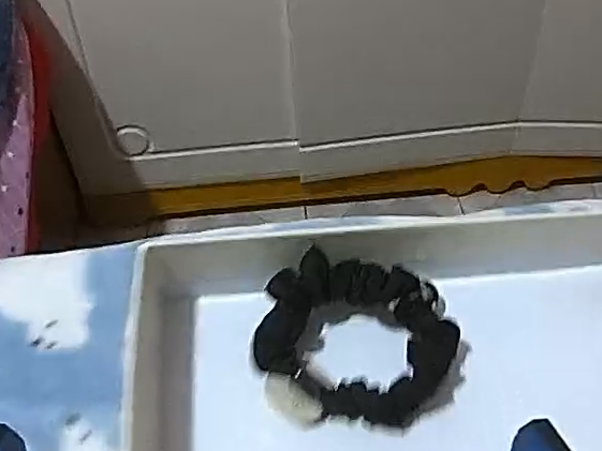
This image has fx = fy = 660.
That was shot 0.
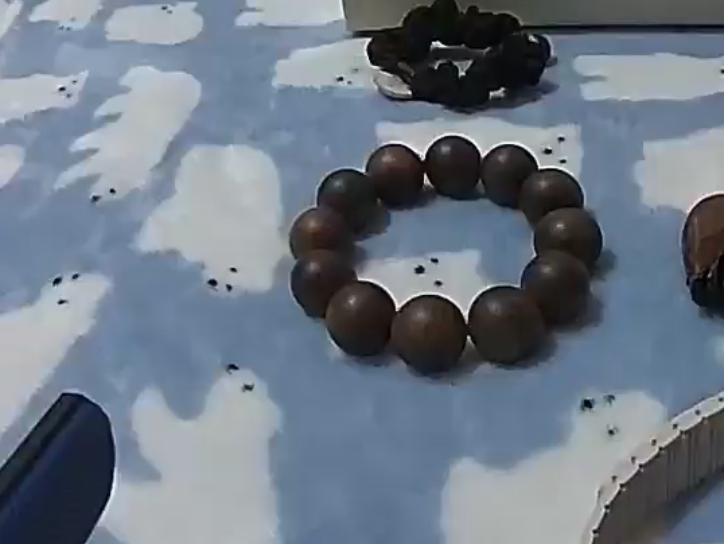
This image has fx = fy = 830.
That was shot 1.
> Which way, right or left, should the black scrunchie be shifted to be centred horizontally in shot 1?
left
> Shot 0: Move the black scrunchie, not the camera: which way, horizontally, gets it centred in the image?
left
